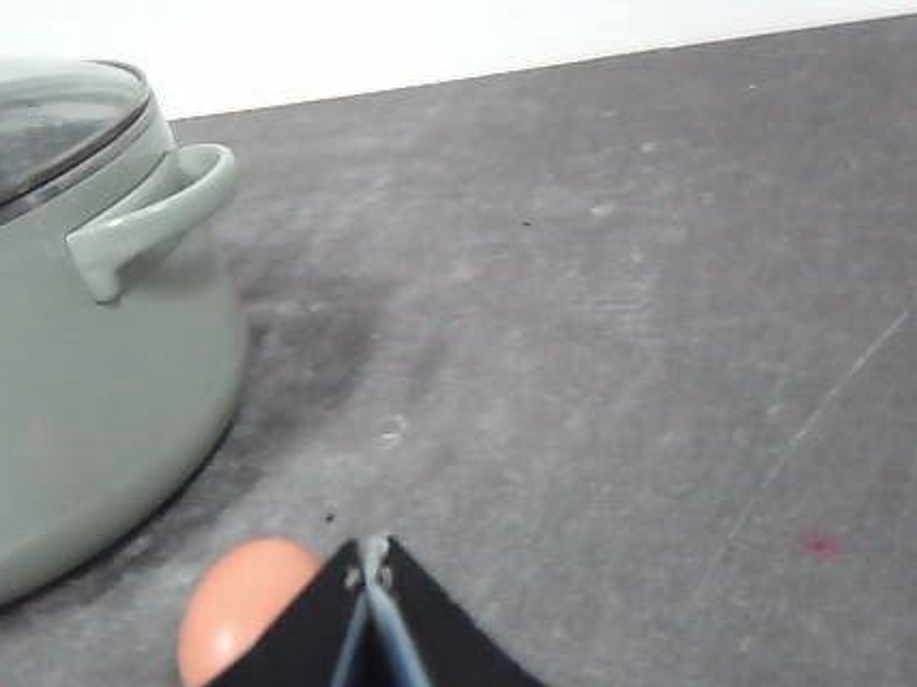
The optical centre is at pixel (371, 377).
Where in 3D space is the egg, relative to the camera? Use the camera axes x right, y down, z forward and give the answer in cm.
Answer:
(-3.1, 5.6, 27.3)
